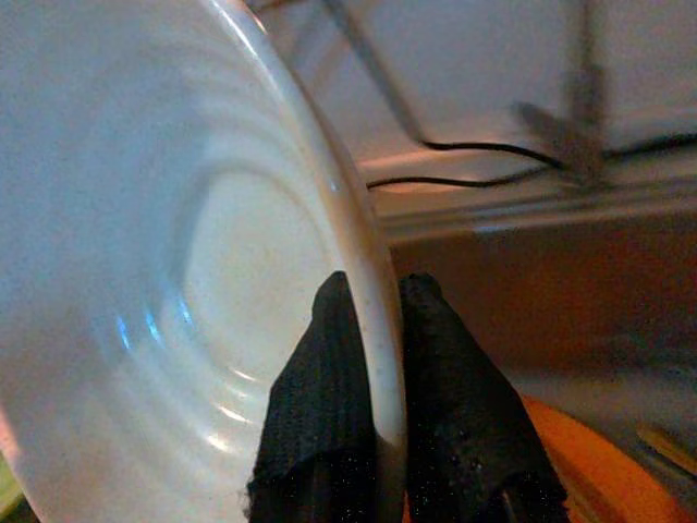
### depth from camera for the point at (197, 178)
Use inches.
5.3 inches

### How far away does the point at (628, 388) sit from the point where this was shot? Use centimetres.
35.4 centimetres

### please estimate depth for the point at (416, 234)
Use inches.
14.3 inches

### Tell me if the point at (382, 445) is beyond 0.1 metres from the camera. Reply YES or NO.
NO

